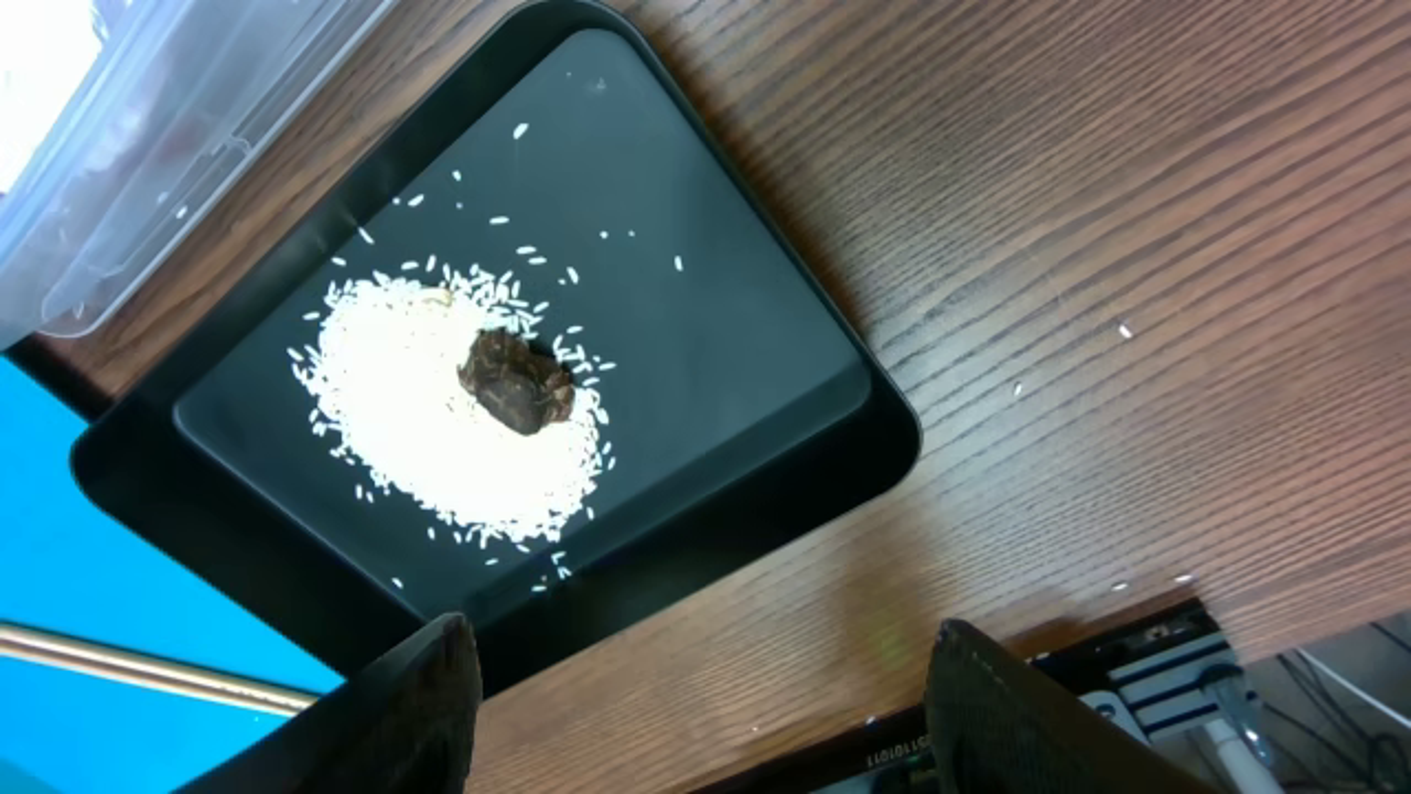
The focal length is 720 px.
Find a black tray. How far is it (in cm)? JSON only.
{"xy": [761, 433], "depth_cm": 28.8}
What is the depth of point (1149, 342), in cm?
26.1
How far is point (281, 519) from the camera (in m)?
0.320
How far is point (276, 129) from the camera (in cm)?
23.4
